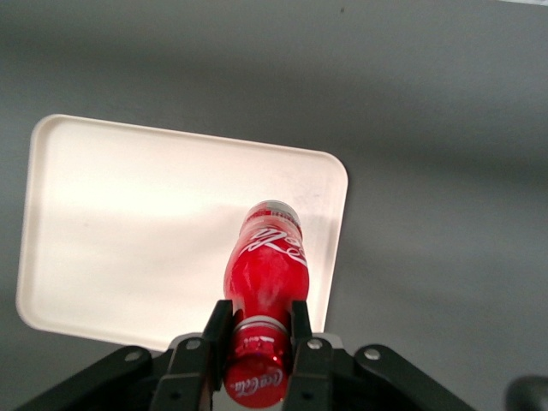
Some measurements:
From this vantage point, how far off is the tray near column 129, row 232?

39.4 cm.

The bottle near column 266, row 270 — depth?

15.4 cm.

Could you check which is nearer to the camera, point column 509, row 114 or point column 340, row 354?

Point column 340, row 354.

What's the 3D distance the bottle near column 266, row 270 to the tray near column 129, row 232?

29.5 cm.

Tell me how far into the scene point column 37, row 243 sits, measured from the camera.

39.8 cm.

